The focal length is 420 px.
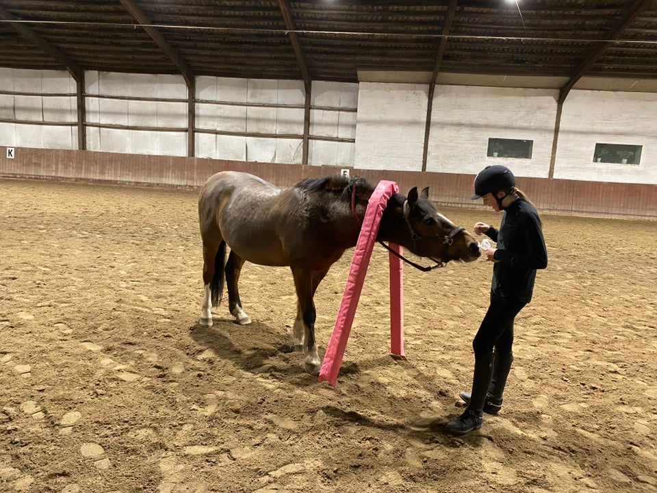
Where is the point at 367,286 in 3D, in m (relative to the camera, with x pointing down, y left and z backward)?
(0.55, -0.53, -5.75)

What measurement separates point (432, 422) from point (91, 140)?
67.3ft

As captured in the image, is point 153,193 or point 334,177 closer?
point 334,177

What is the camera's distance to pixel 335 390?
3.00m

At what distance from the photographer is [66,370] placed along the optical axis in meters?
3.00

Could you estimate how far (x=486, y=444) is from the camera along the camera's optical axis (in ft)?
8.05

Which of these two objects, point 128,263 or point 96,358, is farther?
point 128,263

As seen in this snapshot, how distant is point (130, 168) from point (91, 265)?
13.1 meters

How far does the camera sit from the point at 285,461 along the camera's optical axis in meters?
2.20

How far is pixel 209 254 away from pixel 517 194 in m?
3.03

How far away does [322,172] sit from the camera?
16422 millimetres

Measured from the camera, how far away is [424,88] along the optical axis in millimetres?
16734

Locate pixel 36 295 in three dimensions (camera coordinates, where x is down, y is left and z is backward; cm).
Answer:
(52, 312, -445)

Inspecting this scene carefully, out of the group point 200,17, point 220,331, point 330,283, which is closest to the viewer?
point 220,331

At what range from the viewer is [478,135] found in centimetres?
1667

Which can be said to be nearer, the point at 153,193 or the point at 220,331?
the point at 220,331

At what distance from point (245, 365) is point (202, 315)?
3.37ft

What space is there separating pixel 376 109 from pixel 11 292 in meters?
14.9

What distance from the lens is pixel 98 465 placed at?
209cm

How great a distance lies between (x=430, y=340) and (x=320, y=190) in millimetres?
1805

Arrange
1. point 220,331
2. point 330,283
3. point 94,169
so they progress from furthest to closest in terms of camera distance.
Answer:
point 94,169
point 330,283
point 220,331

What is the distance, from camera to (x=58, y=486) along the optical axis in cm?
193

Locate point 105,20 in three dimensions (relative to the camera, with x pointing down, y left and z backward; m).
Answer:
(-7.92, 7.82, -14.60)
